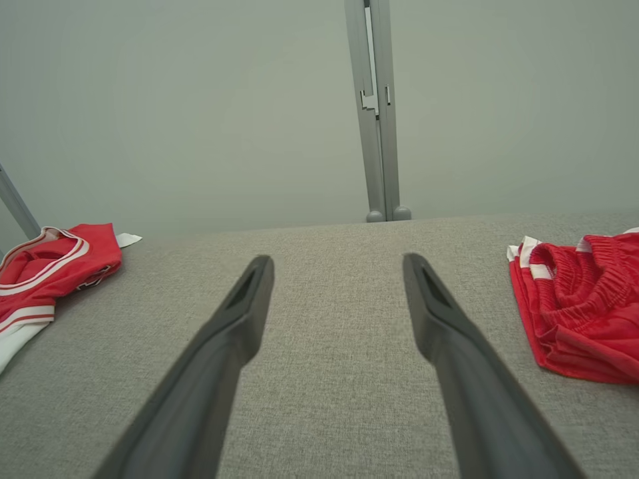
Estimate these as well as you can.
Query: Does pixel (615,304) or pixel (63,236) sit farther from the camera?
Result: pixel (63,236)
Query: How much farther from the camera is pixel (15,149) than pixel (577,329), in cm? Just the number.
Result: 53.4
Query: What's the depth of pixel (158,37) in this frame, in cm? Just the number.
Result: 58.5
